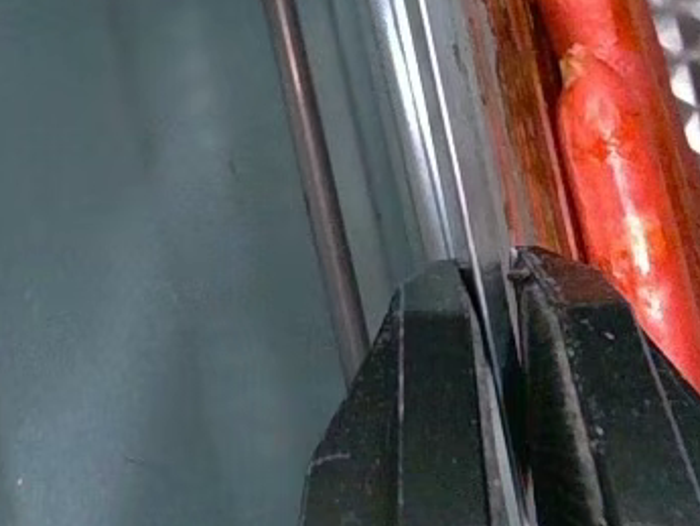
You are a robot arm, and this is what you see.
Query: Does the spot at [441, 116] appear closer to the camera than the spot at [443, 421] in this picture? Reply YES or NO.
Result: NO
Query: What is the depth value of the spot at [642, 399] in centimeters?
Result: 6.6
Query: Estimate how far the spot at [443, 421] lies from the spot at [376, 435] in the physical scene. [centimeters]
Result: 0.6
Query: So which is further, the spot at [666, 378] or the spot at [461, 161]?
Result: spot at [461, 161]
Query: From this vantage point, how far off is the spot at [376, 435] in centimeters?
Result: 6.5
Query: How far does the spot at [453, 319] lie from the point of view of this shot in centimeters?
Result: 7.5
